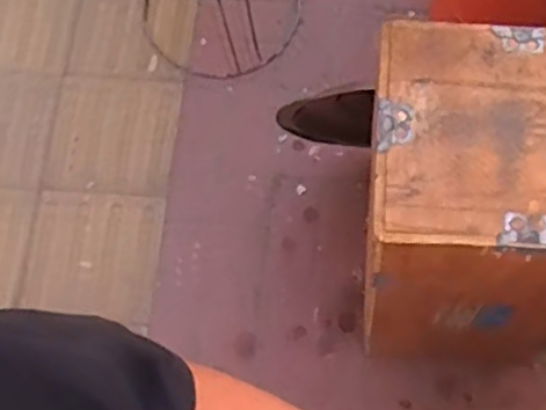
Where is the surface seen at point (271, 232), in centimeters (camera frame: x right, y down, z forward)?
(0.0, 5.4, 143.8)

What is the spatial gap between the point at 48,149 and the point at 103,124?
0.390ft

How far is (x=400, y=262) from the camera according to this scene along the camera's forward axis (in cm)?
79.0

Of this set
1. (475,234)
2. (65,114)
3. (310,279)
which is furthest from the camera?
(65,114)

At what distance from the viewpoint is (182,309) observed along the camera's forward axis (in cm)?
139.9

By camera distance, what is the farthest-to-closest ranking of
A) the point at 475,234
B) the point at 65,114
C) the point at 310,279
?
the point at 65,114
the point at 310,279
the point at 475,234

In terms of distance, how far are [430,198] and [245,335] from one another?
2.425ft

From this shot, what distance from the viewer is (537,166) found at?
716 millimetres

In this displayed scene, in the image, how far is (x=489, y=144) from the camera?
28.80 inches

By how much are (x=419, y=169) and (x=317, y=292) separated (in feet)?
2.245

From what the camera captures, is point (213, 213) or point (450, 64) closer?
point (450, 64)

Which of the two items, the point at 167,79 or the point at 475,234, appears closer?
the point at 475,234

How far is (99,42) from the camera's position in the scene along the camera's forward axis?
170.0cm

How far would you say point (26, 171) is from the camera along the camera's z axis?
149.8cm

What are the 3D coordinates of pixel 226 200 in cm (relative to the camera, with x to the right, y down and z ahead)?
(-8.9, -0.7, 147.1)

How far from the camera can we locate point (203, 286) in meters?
1.415

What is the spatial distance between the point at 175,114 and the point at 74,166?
0.736ft

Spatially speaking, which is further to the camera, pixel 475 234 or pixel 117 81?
pixel 117 81

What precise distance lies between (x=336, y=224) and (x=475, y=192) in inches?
28.01

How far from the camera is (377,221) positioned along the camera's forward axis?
0.715 meters

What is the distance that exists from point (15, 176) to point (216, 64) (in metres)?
0.453

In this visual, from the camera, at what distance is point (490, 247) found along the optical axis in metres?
0.701

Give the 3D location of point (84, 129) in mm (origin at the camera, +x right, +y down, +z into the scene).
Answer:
(-372, -150, 1518)
